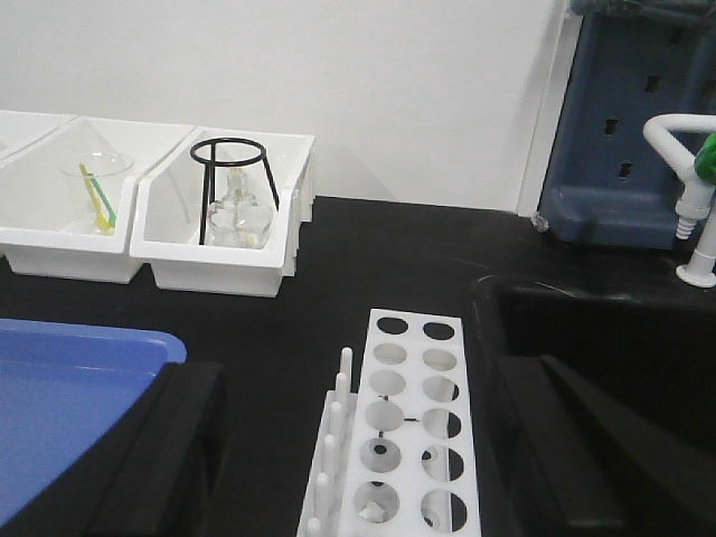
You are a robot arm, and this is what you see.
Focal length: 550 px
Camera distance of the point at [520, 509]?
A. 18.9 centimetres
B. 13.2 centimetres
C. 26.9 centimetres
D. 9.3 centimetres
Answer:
D. 9.3 centimetres
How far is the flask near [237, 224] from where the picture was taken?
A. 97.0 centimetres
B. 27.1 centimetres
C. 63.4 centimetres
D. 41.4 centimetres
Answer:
C. 63.4 centimetres
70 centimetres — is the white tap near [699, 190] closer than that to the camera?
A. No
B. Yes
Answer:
B. Yes
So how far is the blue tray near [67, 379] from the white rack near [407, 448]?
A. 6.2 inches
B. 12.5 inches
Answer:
B. 12.5 inches
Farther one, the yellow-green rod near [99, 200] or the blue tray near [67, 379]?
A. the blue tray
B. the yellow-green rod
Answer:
B. the yellow-green rod
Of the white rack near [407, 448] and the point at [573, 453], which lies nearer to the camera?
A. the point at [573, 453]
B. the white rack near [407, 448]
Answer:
A. the point at [573, 453]
